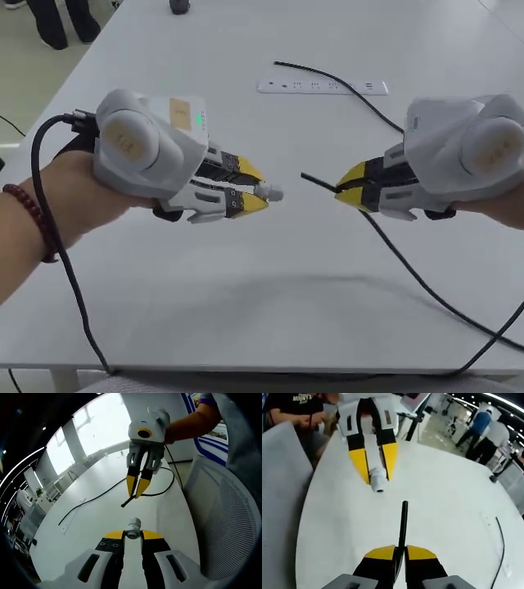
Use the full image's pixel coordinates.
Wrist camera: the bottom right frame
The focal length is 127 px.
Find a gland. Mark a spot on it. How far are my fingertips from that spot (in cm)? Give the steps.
Where the fingertips would meet: at (399, 543), depth ~ 12.5 cm
Gland: at (377, 481), depth ~ 14.8 cm
Forward = object depth - fingertip depth = 14.8 - 12.5 = 2.3 cm
Right of the fingertips ~ -2.6 cm
Down from the fingertips ~ -6.6 cm
Total distance = sqrt(forward**2 + right**2 + down**2) = sqrt(2.3**2 + (-2.6)**2 + (-6.6)**2) = 7.5 cm
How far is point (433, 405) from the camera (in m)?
4.641
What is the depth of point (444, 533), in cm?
30.3
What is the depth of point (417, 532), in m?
0.286
